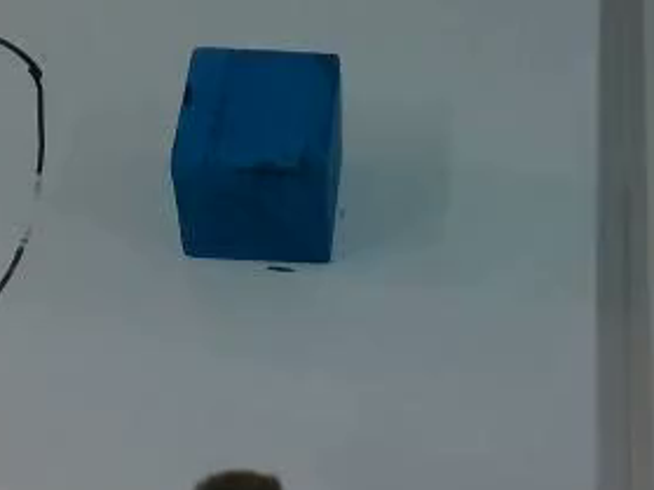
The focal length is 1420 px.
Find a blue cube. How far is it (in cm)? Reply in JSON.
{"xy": [256, 158], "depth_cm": 44.1}
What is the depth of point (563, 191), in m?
0.496
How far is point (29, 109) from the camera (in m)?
0.528
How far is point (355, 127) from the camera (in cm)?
51.7
